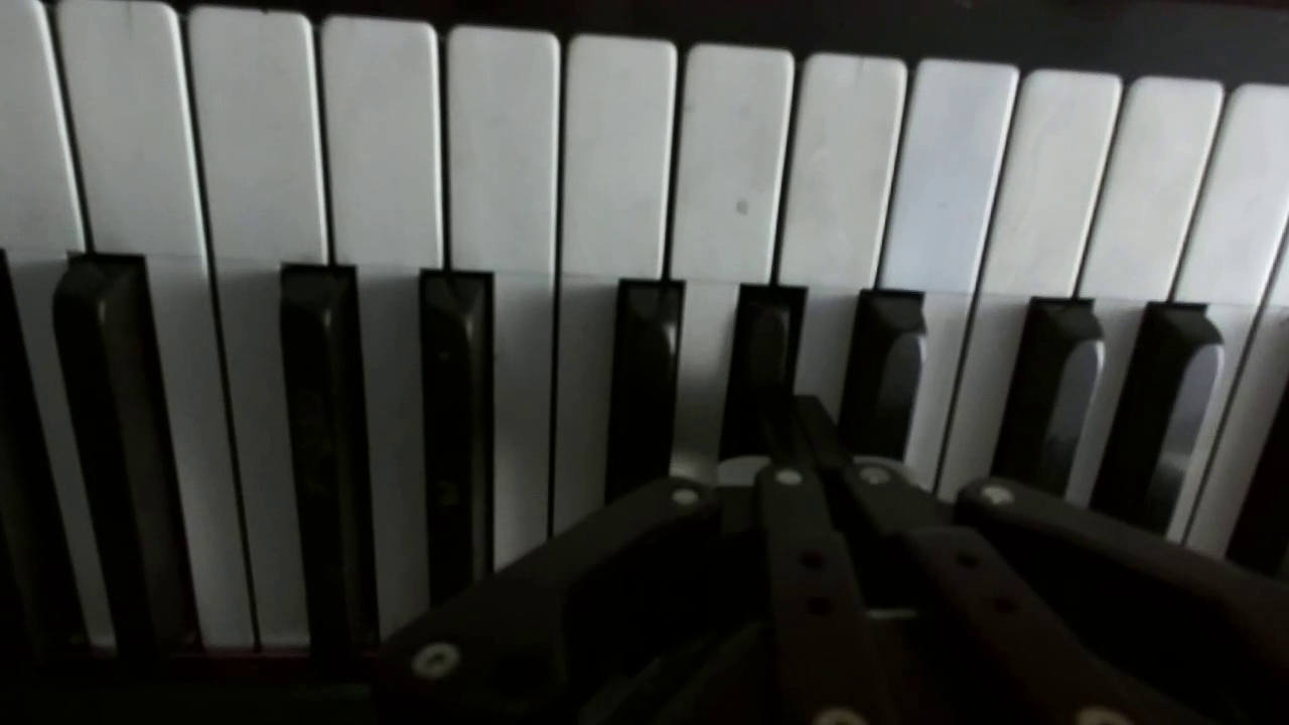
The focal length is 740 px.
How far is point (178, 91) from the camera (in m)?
0.143
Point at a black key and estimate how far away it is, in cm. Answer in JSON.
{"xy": [105, 330], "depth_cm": 14.7}
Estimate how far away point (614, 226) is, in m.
0.157
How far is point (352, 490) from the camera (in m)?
0.167
